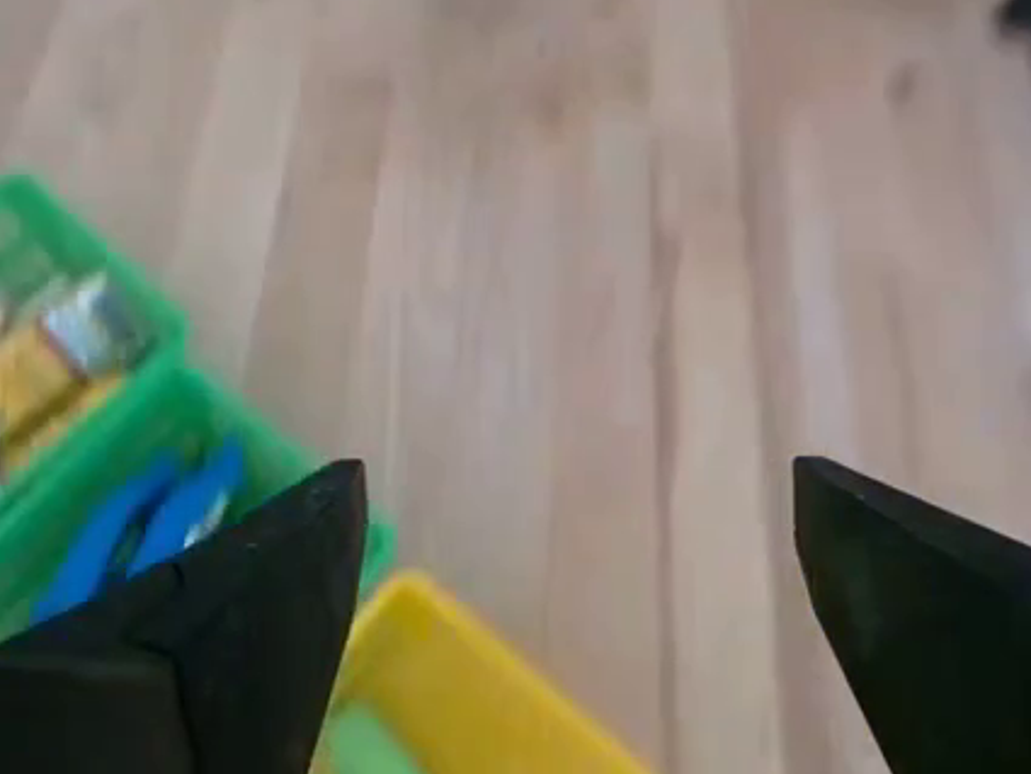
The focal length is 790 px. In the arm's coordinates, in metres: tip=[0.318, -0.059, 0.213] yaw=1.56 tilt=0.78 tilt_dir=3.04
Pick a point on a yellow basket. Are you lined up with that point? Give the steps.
Yellow basket: at (457, 685)
Where the gripper would land, going straight down: (482, 629)
Gap right in the picture ≈ -0.011 m
Gap up in the picture ≈ -0.022 m
Picture right, in the arm's axes = (cos(yaw), sin(yaw)) = (cos(1.56), sin(1.56)) = (0.011, 1.000)
Picture up, in the arm's axes = (-sin(yaw), cos(yaw)) = (-1.000, 0.011)
Move = gap right · picture right + gap up · picture up = -0.011 · (0.011, 1.000) + (-0.022) · (-1.000, 0.011) = (0.022, -0.011) m
Goal = tip + move = (0.318, -0.059) + (0.022, -0.011) = (0.340, -0.070) m
Length of the move = √(0.022² + (-0.011)²) = 0.025 m
Lined up (within 0.02 m)? 0.025 ≥ 0.02, so no
